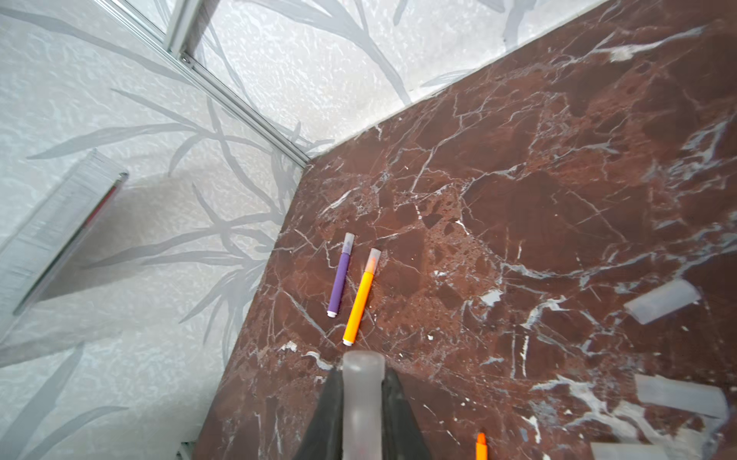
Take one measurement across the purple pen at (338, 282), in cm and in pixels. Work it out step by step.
True size ≈ 13.6 cm
Edges: (331, 317), (350, 233)
Size in the image = √((350 - 331)² + (317 - 233)²) = 86 px
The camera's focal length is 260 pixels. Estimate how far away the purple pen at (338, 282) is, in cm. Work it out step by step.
Depth = focal length · true size / size in the image = 260 · 13.6 / 86 = 41.1 cm
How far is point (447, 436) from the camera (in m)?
0.24
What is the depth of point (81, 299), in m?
0.48
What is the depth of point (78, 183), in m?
0.42
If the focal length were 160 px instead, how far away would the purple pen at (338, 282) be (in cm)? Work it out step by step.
Depth = focal length · true size / size in the image = 160 · 13.6 / 86 = 25.3 cm
